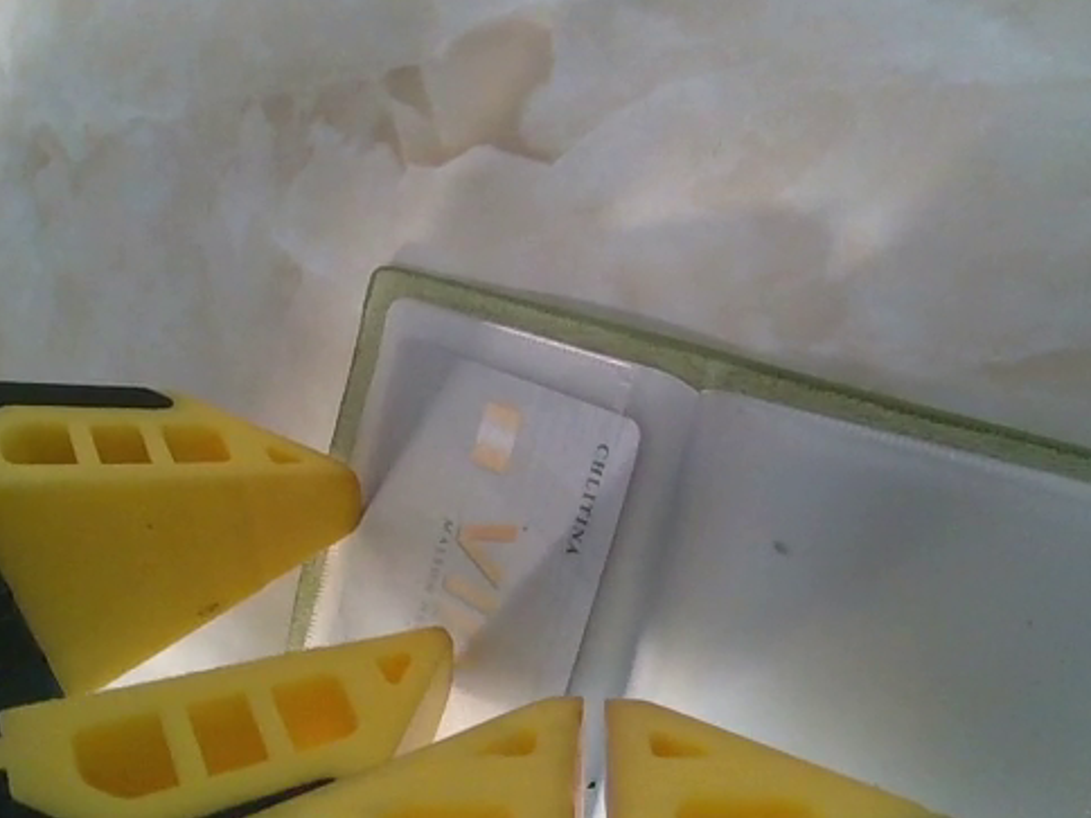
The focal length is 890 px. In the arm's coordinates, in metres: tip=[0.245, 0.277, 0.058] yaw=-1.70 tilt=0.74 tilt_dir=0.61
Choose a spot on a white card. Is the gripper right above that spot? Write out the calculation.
White card: pixel (483, 539)
Spot straight below the gripper: (730, 674)
Offset right in the picture ≈ -0.043 m
Offset up in the picture ≈ 0.017 m
Picture right, in the arm's axes = (cos(yaw), sin(yaw)) = (cos(-1.70), sin(-1.70)) = (-0.129, -0.992)
Picture up, in the arm's axes = (-sin(yaw), cos(yaw)) = (0.992, -0.129)
Move = offset right · picture right + offset up · picture up = -0.043 · (-0.129, -0.992) + 0.017 · (0.992, -0.129) = (0.022, 0.040) m
Target = tip + move = (0.245, 0.277) + (0.022, 0.040) = (0.267, 0.317) m
Length of the move = √(0.022² + 0.040²) = 0.046 m
Lined up (within 0.02 m)? 0.046 ≥ 0.02, so no
